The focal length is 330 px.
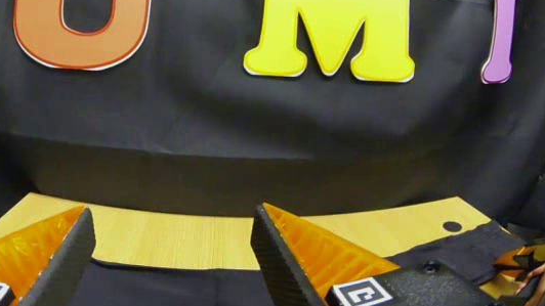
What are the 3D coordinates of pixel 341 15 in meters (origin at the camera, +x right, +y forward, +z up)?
(0.136, 0.533, 0.265)

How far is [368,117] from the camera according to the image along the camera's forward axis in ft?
2.044

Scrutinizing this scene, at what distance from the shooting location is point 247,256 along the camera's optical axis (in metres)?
0.597

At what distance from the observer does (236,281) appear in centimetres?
51.0

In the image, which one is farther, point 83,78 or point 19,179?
point 19,179

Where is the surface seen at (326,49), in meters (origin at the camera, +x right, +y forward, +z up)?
(0.101, 0.548, 0.199)

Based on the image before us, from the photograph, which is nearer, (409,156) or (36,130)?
(36,130)

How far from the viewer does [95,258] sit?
19.50 inches

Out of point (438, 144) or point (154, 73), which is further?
point (438, 144)

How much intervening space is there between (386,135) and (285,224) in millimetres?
555

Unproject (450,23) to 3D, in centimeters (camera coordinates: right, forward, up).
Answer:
(39.0, 56.6, 26.6)

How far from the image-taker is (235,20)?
0.503m

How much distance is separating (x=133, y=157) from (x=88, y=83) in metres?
0.173

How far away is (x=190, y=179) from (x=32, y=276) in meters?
0.539

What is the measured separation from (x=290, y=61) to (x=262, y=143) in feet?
0.566

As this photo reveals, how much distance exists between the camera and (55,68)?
1.525 ft

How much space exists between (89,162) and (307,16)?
0.503m

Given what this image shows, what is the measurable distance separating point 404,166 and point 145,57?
588 mm

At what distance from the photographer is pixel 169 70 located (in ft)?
1.669

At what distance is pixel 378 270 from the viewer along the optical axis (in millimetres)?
104

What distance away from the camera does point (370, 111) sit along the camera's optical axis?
61.9cm
